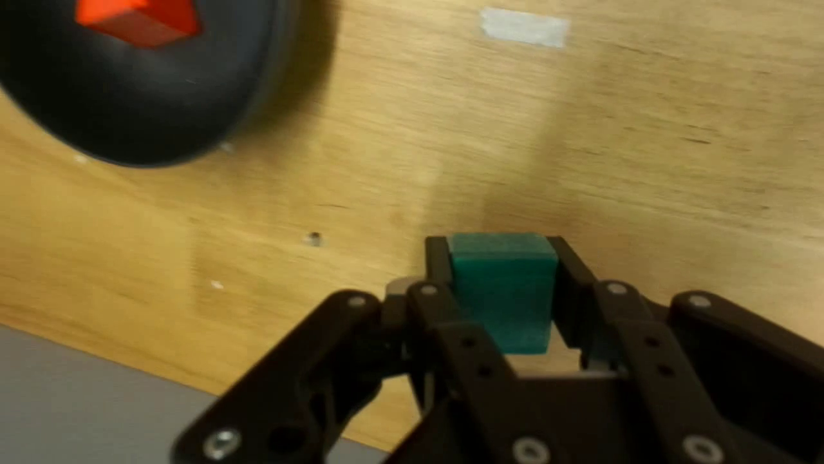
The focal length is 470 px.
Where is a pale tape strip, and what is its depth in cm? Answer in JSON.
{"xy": [524, 26], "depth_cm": 22.8}
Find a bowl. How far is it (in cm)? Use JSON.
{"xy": [174, 122], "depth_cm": 25.8}
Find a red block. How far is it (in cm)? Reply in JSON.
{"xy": [154, 26], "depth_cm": 23.8}
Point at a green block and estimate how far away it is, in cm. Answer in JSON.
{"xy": [506, 297], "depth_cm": 14.9}
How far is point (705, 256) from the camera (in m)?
0.25
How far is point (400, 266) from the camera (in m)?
0.29
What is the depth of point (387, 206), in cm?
27.7
